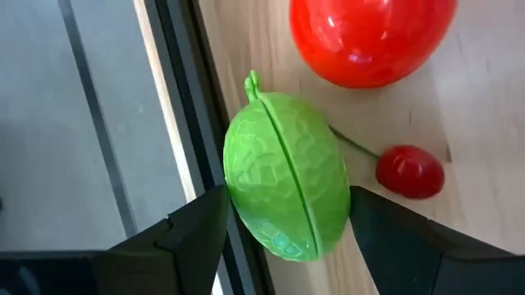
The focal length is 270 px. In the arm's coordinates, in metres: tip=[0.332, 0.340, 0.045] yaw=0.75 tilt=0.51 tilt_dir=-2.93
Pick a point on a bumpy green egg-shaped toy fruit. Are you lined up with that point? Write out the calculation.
Bumpy green egg-shaped toy fruit: pixel (285, 169)
Going straight down, the gripper lands at: (289, 196)
Offset right in the picture ≈ 0.006 m
Offset up in the picture ≈ 0.015 m
Picture right, in the arm's axes = (cos(yaw), sin(yaw)) = (cos(0.75), sin(0.75)) = (0.732, 0.682)
Picture up, in the arm's axes = (-sin(yaw), cos(yaw)) = (-0.682, 0.732)
Move = offset right * picture right + offset up * picture up = 0.006 * (0.732, 0.682) + 0.015 * (-0.682, 0.732) = (-0.006, 0.015) m
Goal = tip + move = (0.332, 0.340) + (-0.006, 0.015) = (0.326, 0.355) m
Length of the move = sqrt((-0.006)^2 + 0.015^2) = 0.016 m
Lined up (within 0.02 m)? 0.016 < 0.02, so yes
